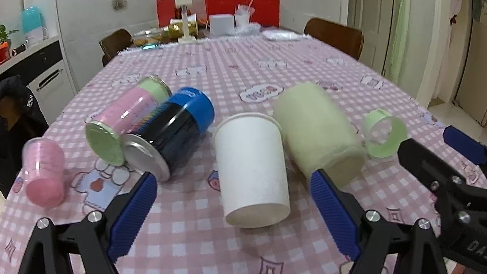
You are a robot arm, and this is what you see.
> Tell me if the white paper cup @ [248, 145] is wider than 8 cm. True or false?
False.
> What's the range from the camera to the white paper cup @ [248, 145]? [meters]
0.171 m.
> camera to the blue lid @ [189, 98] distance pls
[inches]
9.5 in.
